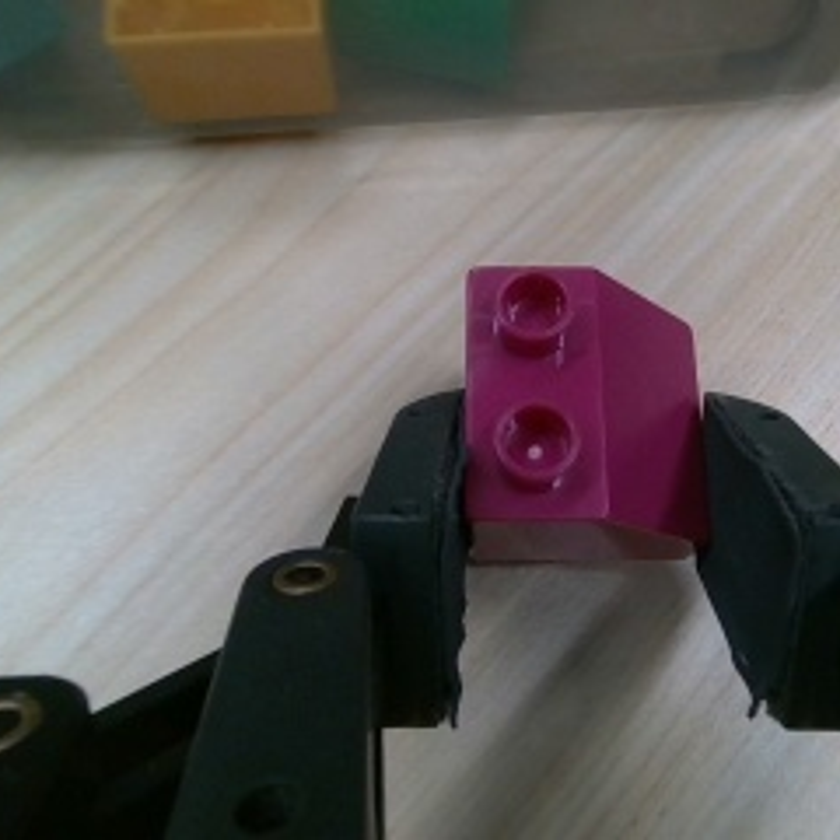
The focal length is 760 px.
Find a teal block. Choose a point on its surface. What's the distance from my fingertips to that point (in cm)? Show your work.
Where the fingertips would meet: at (585, 470), depth ≈ 11.4 cm
Teal block: at (442, 40), depth ≈ 12.3 cm
Forward = object depth − fingertip depth = 12.3 − 11.4 = 0.9 cm
Right of the fingertips ≈ -2.2 cm
Down from the fingertips ≈ -6.9 cm
Distance = √(forward² + right² + down²) = √(0.9² + (-2.2)² + (-6.9)²) = 7.3 cm
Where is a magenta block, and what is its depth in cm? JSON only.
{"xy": [586, 491], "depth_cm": 7.9}
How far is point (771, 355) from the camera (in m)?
0.130
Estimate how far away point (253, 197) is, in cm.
13.6
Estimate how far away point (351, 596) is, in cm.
6.8
